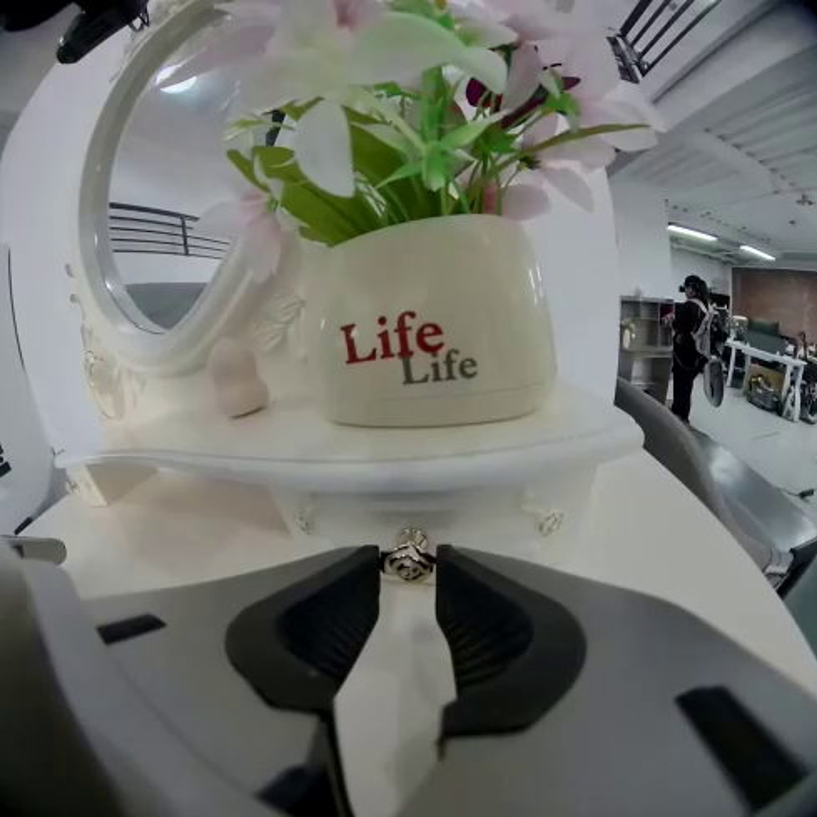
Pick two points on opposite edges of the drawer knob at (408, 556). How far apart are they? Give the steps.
Actual size ≈ 2.2 cm
Edge pixels: (408, 528), (408, 582)
Size in the image = 582 − 528 = 54 px
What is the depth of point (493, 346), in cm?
8.2
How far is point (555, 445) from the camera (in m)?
0.079
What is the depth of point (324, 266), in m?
0.089
